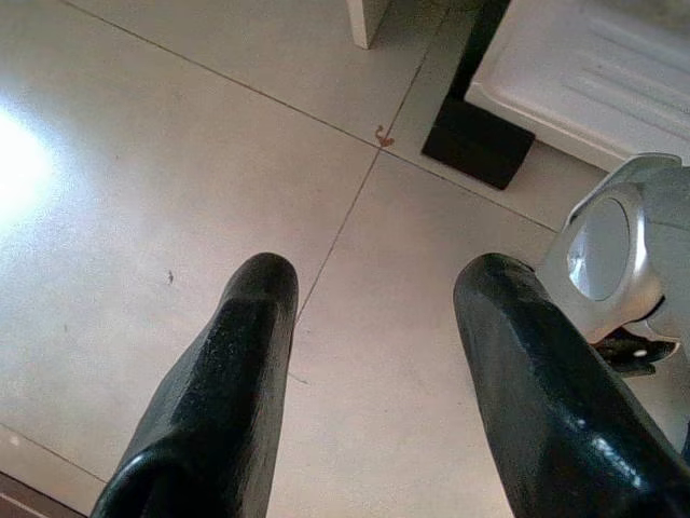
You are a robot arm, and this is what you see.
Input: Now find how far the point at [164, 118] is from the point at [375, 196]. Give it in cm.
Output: 31.1 cm.
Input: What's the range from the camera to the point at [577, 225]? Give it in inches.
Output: 13.3 in.
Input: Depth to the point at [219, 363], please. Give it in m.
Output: 0.062 m.
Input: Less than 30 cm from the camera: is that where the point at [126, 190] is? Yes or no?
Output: No.
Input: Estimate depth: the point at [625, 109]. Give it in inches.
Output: 16.9 in.
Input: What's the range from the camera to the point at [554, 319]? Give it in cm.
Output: 7.0 cm.
